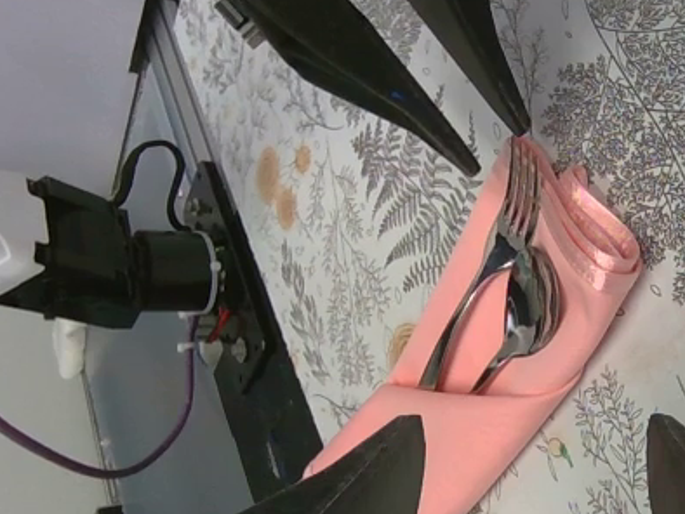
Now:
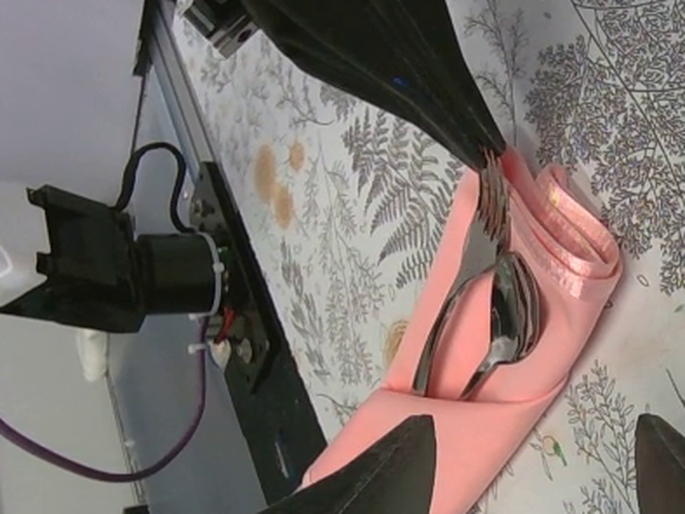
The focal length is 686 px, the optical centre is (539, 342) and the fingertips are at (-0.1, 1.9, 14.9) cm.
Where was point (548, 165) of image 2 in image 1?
[569, 170]
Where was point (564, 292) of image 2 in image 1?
[586, 285]
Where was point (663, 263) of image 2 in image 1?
[676, 273]
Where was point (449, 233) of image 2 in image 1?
[470, 229]
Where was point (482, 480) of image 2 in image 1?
[485, 479]
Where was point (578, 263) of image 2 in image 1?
[602, 256]
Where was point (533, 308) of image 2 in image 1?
[552, 302]
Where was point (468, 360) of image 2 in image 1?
[480, 355]
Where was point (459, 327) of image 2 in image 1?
[473, 322]
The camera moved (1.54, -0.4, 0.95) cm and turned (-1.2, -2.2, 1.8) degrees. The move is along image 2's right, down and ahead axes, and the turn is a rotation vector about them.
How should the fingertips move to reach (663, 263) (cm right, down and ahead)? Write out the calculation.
Match in image 1: (676, 273)
Lens distortion: small
Corrected for the turn = (676, 273) rotated by (1.2, 2.2, -1.8) degrees = (701, 253)
Parallax in x = 701 - 663 = 38 px
Pixels from centre = 701 - 539 = 162 px
Depth = (focal length × move right - pixels from centre × move ahead) / parallax = (686 × 1.54 - 162 × 0.95) / 38 = (1056.44 - 153.9) / 38 = 902.54 / 38 = 23.8 cm
Right of the camera = (x - centre x) × depth / focal length = (663 - 539) × 23.8 / 686 = 4.3 cm
Down from the camera = (y - centre y) × depth / focal length = (263 - 342) × 23.8 / 686 = -2.7 cm
From the fingertips = (right, down, depth) - fingertips = (4.3, -2.7, 23.8) - (-0.1, 1.9, 14.9) = (4.4, -4.6, 8.9) cm
Would closing now pinch that exact spot? no
